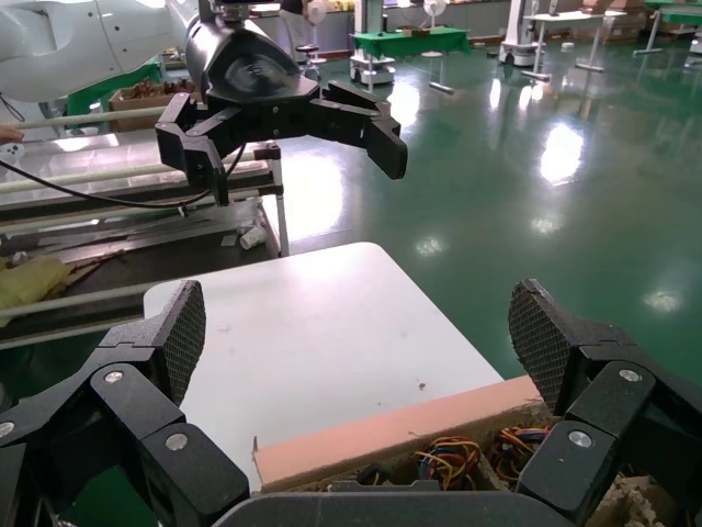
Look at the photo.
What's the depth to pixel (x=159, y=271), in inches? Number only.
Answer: 74.2
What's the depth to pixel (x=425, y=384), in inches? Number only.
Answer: 33.8
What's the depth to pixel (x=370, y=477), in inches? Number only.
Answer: 14.4
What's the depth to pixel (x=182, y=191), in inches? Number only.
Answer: 60.5
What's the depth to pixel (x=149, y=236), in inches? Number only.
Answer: 83.0
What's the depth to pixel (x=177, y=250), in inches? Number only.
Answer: 79.5
